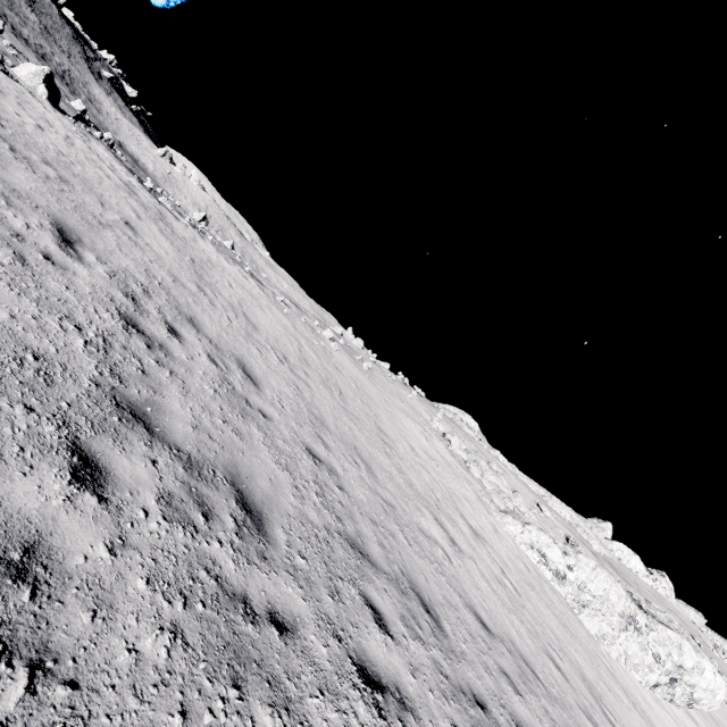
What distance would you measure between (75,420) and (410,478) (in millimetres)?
10476

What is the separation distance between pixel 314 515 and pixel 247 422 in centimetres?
197

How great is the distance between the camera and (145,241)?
9867 mm

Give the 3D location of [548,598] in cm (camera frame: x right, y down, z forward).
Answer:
(733, 932, 1444)

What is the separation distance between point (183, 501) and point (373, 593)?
129 inches

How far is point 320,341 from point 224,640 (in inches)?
650

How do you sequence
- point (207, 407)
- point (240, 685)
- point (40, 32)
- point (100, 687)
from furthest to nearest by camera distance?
point (40, 32) > point (207, 407) > point (240, 685) > point (100, 687)

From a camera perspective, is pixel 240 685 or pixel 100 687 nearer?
pixel 100 687

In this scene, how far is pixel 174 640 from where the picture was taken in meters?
2.65

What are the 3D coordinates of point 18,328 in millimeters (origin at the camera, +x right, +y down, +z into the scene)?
(-3558, -358, 3752)

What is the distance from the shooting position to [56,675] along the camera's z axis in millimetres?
1992

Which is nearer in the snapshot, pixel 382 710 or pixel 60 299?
pixel 382 710

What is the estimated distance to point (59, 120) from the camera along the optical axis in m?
13.8

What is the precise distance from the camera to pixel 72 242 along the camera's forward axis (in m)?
6.31

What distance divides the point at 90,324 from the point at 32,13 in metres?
102

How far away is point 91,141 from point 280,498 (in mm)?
18808

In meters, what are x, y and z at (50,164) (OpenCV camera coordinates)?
(-7.42, -4.73, 8.62)

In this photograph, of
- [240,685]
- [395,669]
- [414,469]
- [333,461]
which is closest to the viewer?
[240,685]

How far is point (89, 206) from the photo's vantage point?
845 cm

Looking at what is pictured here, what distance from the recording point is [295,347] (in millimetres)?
14047

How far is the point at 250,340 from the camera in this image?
10391mm

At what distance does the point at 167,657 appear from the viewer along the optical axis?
2523 mm

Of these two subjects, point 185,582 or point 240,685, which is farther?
point 185,582
